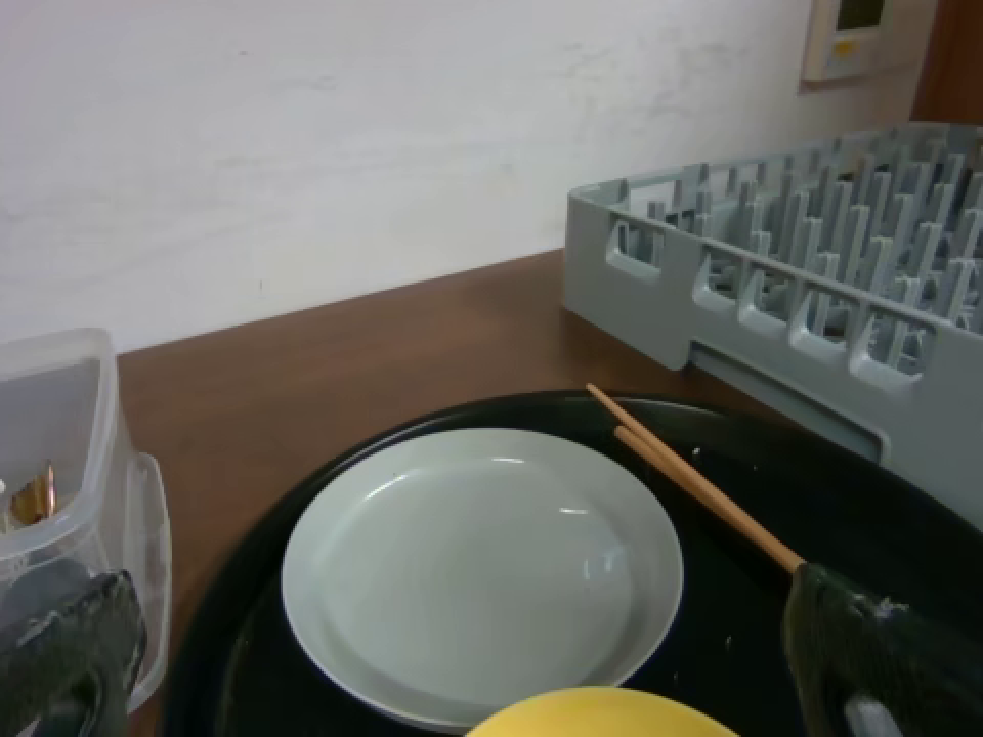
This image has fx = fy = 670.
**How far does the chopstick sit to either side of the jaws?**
Right by 10.0 centimeters

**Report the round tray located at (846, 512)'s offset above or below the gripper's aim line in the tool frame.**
Down by 14.9 centimeters

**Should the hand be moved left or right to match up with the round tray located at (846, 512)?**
Right

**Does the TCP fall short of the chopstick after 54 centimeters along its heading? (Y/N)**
N

